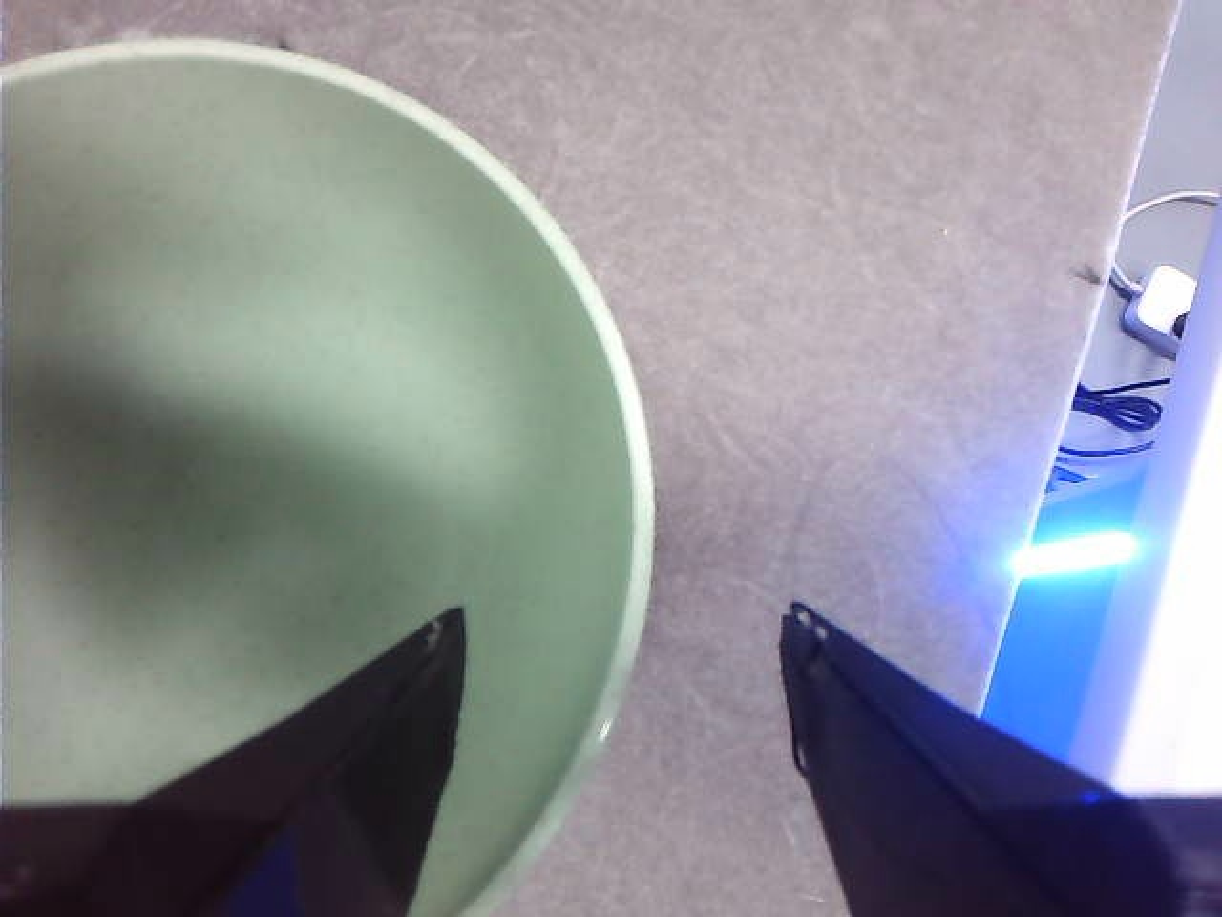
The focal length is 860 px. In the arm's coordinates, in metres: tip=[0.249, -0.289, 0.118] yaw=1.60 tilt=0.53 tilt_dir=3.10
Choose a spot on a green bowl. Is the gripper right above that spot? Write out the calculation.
Green bowl: at (287, 383)
Going straight down, the gripper lands at: (620, 631)
Error right in the image ≈ -0.082 m
Error up in the image ≈ 0.061 m
Image right, in the arm's axes = (cos(yaw), sin(yaw)) = (cos(1.60), sin(1.60)) = (-0.029, 1.000)
Image up, in the arm's axes = (-sin(yaw), cos(yaw)) = (-1.000, -0.029)
Move = error right · image right + error up · image up = -0.082 · (-0.029, 1.000) + 0.061 · (-1.000, -0.029) = (-0.059, -0.084) m
Target = tip + move = (0.249, -0.289) + (-0.059, -0.084) = (0.190, -0.373) m
Length of the move = √((-0.059)² + (-0.084)²) = 0.103 m
Lined up (within 0.02 m)? 0.103 ≥ 0.02, so no
